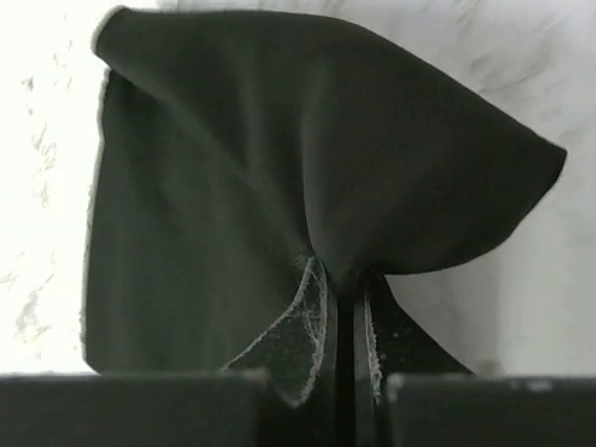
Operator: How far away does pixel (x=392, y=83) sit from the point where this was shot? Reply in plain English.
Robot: 15.6 centimetres, roughly.
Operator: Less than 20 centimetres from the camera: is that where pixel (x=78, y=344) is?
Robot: No
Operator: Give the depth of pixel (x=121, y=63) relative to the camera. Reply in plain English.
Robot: Around 25.5 centimetres.
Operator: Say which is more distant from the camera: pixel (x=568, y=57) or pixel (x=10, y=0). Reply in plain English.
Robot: That would be pixel (x=10, y=0).
